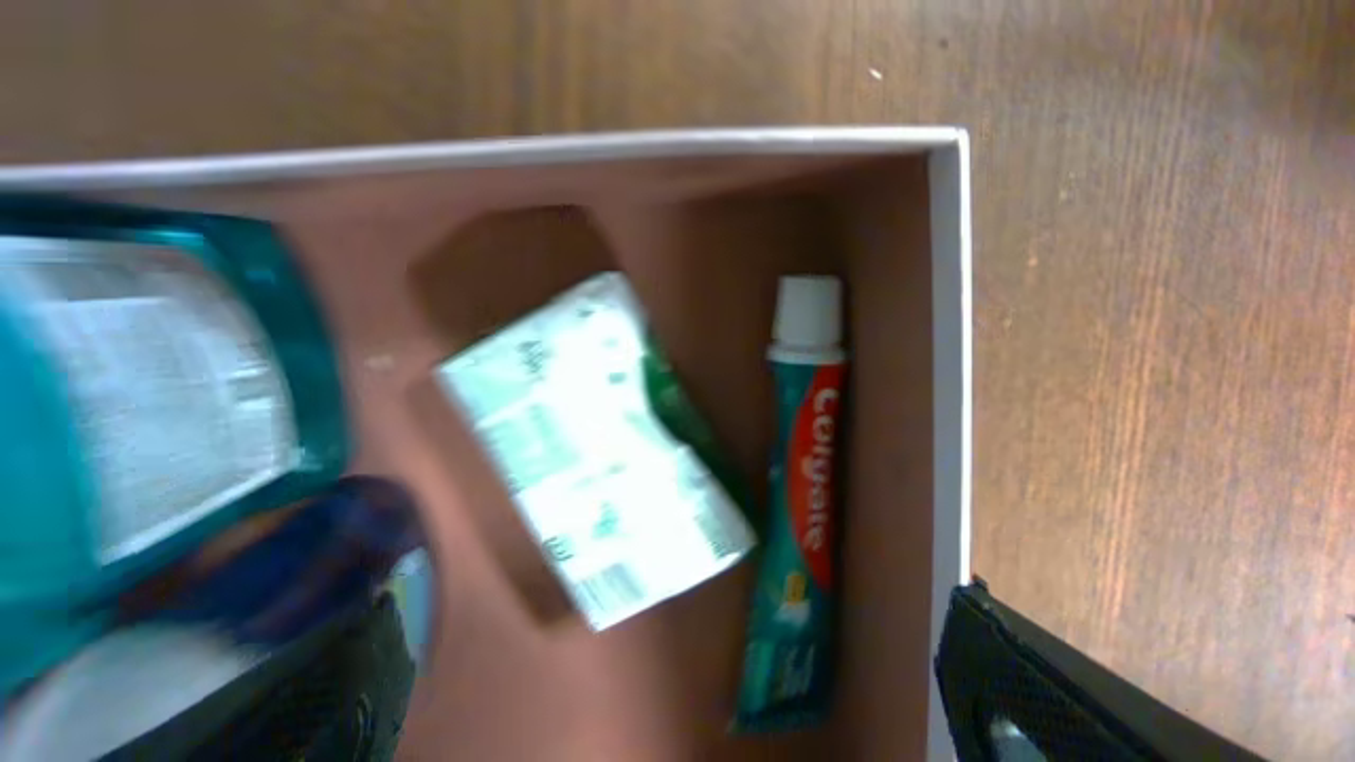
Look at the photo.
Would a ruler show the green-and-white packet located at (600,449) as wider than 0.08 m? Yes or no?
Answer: no
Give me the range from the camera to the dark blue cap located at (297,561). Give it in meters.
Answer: The depth is 0.163 m.
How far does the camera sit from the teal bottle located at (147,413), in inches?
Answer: I'd say 5.0 in.
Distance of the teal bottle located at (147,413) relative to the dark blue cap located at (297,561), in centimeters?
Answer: 5.2 cm
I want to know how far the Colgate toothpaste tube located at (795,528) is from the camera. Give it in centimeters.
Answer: About 19.3 cm.
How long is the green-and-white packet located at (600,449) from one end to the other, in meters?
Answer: Estimated 0.083 m.
